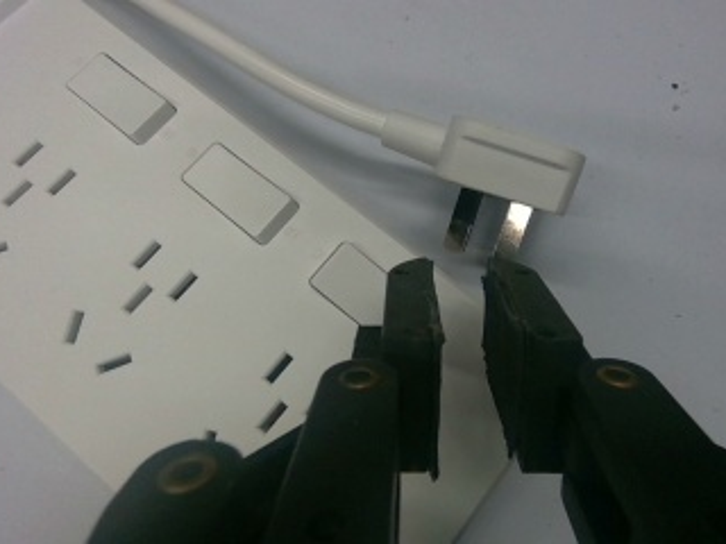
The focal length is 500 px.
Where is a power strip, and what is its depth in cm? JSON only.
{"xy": [159, 270], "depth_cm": 12.0}
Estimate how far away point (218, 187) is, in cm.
12.5
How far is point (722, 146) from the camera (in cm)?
16.0
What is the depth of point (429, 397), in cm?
7.4
